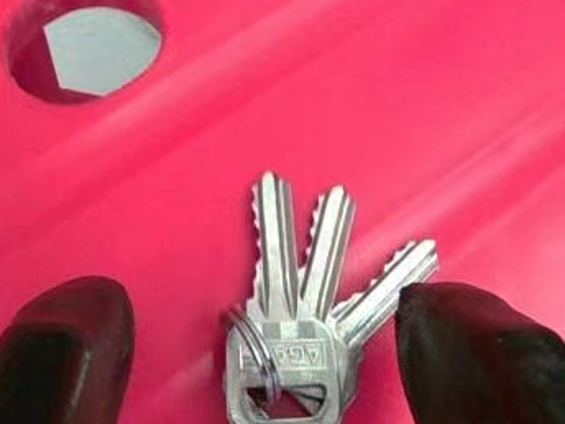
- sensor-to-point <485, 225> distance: 124 millimetres
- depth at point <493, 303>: 87 millimetres
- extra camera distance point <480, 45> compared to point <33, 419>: 77 millimetres
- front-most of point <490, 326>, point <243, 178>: point <490, 326>
